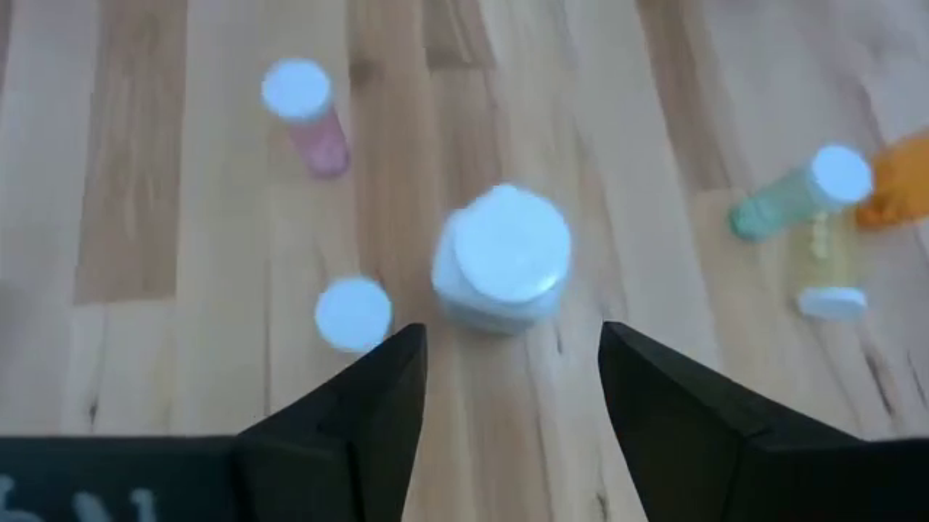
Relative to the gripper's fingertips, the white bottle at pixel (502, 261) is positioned 0.000 m to the left, 0.003 m up and 0.048 m forward.
